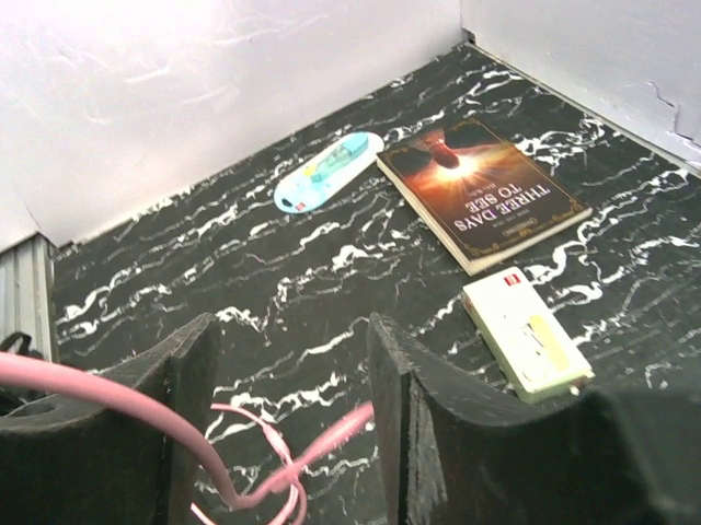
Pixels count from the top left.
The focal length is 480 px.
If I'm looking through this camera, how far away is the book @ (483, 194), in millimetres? The depth is 541 mm.
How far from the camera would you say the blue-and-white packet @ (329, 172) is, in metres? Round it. The blue-and-white packet @ (329, 172) sits about 0.62 m away.
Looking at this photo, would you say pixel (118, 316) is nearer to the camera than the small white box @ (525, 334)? No
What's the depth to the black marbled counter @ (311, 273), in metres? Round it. 0.54 m, roughly.
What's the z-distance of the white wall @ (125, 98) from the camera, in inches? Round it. Approximately 24 in.
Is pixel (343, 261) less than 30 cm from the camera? No
